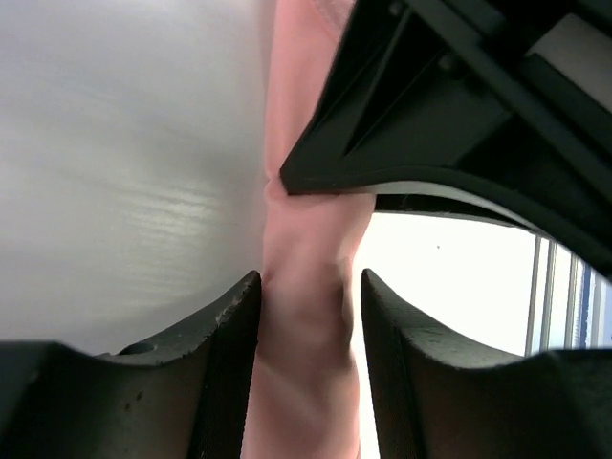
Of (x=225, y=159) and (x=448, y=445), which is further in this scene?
(x=225, y=159)

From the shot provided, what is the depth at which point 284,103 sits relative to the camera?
0.149 meters

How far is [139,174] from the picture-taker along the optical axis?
13.3cm

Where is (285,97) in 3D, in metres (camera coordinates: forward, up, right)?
(0.149, 0.053, -0.010)

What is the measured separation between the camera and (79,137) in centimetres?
12.4

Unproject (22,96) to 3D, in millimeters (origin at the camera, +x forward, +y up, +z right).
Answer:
(117, 43, -91)

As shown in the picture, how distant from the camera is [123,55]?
0.132 m

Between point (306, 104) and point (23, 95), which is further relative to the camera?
point (306, 104)

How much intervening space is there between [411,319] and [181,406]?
57mm

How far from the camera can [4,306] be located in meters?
0.112

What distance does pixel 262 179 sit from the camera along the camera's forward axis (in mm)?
156

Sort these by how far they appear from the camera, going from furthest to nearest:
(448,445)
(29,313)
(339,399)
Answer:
(339,399), (29,313), (448,445)

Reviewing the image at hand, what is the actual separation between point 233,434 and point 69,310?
0.068 m

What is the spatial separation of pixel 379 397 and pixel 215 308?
0.052 metres

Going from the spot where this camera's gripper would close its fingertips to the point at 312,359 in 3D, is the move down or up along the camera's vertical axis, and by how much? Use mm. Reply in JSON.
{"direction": "down", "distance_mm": 28}

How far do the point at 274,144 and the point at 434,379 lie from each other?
0.375ft

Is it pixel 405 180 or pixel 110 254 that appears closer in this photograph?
pixel 405 180

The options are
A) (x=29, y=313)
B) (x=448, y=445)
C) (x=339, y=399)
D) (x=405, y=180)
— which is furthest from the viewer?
(x=339, y=399)

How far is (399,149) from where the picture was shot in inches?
3.94

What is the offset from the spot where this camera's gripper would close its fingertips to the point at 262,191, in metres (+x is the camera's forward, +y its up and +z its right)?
(0.006, 0.035, -0.019)

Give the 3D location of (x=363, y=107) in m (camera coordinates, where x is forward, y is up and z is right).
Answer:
(0.108, 0.036, 0.015)

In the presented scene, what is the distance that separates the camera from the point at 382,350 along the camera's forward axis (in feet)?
0.327

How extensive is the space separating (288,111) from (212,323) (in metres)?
0.092

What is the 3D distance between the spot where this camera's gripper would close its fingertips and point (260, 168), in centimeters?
4.9

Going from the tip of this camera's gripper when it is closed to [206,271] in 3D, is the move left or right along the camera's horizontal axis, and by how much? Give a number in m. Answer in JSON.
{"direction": "left", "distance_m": 0.038}

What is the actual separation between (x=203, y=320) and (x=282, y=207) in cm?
6.2

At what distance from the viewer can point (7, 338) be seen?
0.113 m
